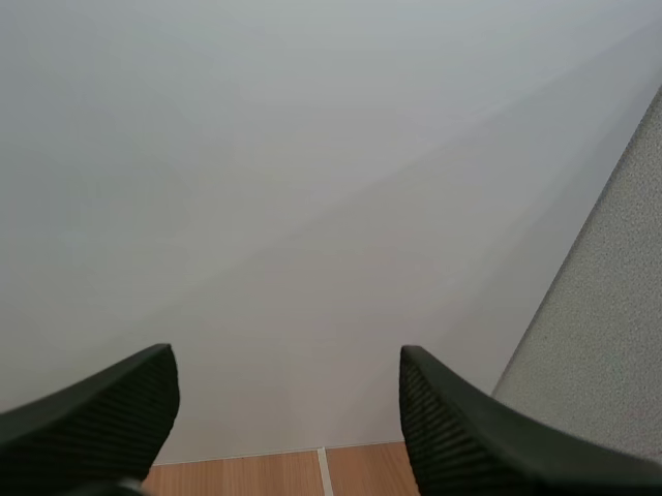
**Question:** Work out how far the spot at <169, 81> is from the camera's viewpoint.
A) 14.3 centimeters
B) 10.2 centimeters
C) 28.6 centimeters
D) 20.2 centimeters
**Answer:** C

**Question:** What's the distance to the spot at <444, 214> from the camera position?
A) 26.8 centimeters
B) 40.4 centimeters
**Answer:** B

**Question:** is the spot at <491, 124> more distant from the lens than the spot at <482, 266>
A) Yes
B) No
**Answer:** B

**Question:** In this photo, does the spot at <497, 39> lie less than 59 centimeters from the point the shot was taken from?
A) Yes
B) No
**Answer:** A

